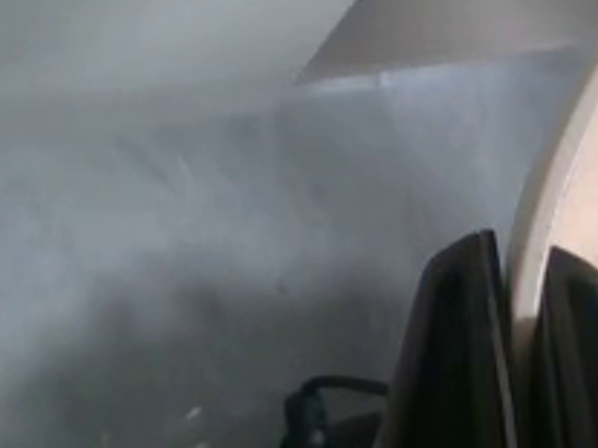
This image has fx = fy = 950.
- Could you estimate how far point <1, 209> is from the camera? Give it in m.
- 0.700 m.
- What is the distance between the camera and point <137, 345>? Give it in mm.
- 714 mm.
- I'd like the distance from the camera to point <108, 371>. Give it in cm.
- 70.6 cm.
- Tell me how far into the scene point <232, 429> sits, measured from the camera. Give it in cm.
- 72.6 cm.
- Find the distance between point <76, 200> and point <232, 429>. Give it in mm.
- 203 mm.
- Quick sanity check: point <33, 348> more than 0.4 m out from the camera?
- Yes.
